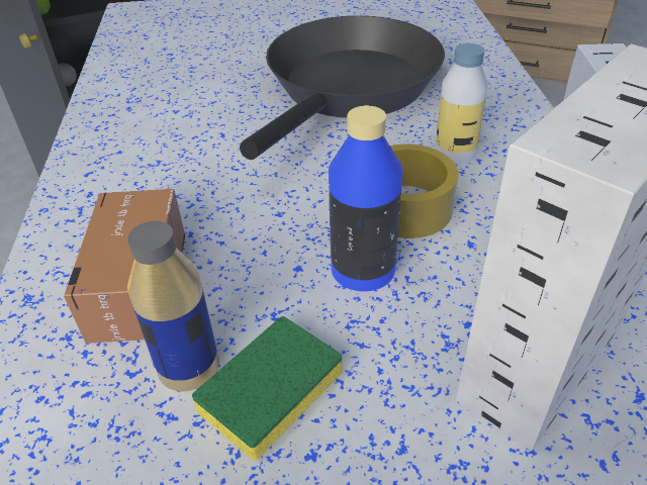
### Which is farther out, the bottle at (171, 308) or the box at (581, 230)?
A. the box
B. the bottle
B.

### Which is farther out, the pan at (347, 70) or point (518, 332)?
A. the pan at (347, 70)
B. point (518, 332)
A.

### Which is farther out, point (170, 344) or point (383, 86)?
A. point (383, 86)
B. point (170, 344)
A.

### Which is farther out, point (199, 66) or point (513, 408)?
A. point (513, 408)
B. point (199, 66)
B.

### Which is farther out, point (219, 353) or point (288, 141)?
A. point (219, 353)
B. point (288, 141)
B.

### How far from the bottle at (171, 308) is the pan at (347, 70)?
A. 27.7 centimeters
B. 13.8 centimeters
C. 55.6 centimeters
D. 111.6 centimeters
C.

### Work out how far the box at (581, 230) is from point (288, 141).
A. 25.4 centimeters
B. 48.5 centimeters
B.

